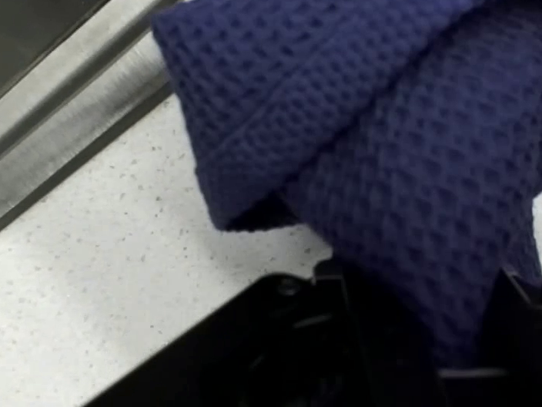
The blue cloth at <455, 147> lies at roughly 117 millimetres from the camera.
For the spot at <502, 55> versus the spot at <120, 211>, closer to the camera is the spot at <502, 55>.
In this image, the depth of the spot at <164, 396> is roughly 91 millimetres.
